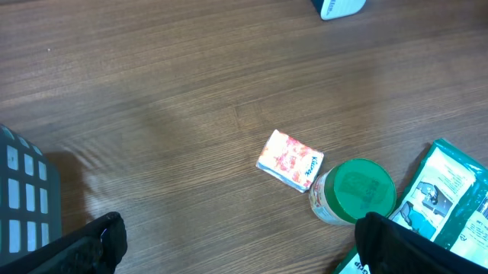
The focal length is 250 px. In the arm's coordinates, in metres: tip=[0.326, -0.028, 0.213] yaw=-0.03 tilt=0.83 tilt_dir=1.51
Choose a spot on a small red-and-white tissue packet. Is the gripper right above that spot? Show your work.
Small red-and-white tissue packet: pixel (288, 160)
Spot straight below the gripper: (235, 231)
Offset right in the image ≈ 0.065 m
Offset up in the image ≈ 0.086 m
Image right, in the arm's axes = (cos(yaw), sin(yaw)) = (cos(-0.03), sin(-0.03)) = (1.000, -0.030)
Image up, in the arm's axes = (-sin(yaw), cos(yaw)) = (0.030, 1.000)
Move = offset right · image right + offset up · image up = 0.065 · (1.000, -0.030) + 0.086 · (0.030, 1.000) = (0.068, 0.084) m
New position = tip + move = (0.326, -0.028) + (0.068, 0.084) = (0.394, 0.056) m
Distance to move = √(0.068² + 0.084²) = 0.108 m
Lined up (within 0.02 m)? 0.108 ≥ 0.02, so no
